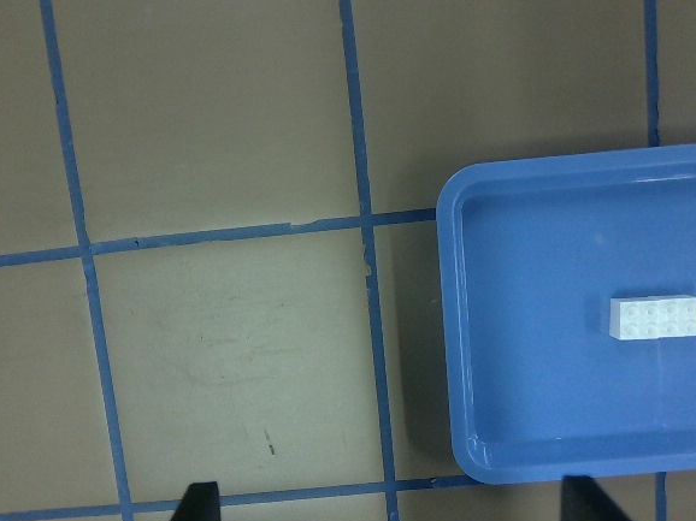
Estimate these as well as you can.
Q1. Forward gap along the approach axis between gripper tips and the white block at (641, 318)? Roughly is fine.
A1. 301 mm

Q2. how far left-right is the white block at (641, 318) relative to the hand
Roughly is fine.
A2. Right 230 mm

